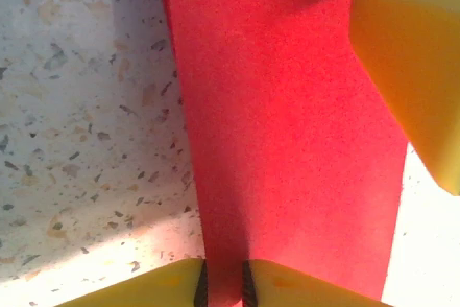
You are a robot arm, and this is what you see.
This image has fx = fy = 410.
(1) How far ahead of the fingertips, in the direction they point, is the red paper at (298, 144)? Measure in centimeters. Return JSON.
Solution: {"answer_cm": 3.3}
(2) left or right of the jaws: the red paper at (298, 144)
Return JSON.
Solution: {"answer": "right"}
